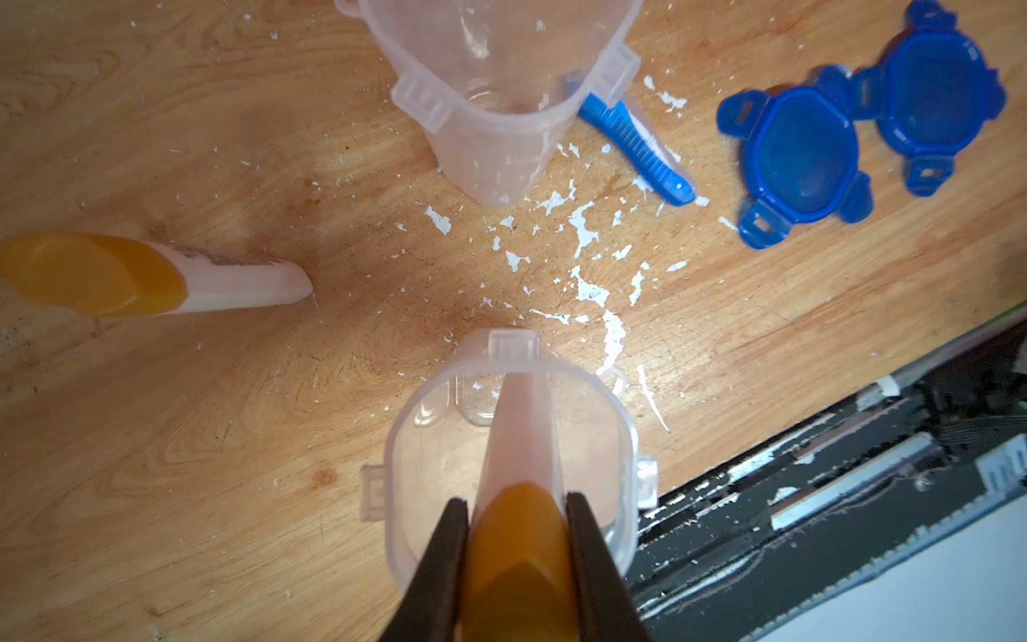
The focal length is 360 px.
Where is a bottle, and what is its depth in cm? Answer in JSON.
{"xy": [101, 275], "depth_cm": 11.0}
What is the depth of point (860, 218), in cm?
26.1
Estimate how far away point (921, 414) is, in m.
0.280
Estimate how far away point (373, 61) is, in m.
0.226
